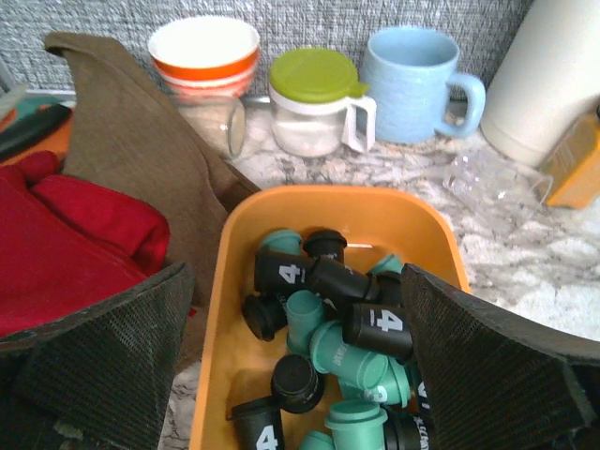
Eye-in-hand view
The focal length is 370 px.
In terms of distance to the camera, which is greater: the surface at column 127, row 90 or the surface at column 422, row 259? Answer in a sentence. I think the surface at column 127, row 90.
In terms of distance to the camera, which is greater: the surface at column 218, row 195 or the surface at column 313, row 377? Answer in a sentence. I think the surface at column 218, row 195.
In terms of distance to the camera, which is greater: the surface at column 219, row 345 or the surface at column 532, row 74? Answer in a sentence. I think the surface at column 532, row 74.
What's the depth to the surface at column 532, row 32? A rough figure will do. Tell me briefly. Somewhere near 330 mm.
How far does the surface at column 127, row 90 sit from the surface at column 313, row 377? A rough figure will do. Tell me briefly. roughly 296 mm
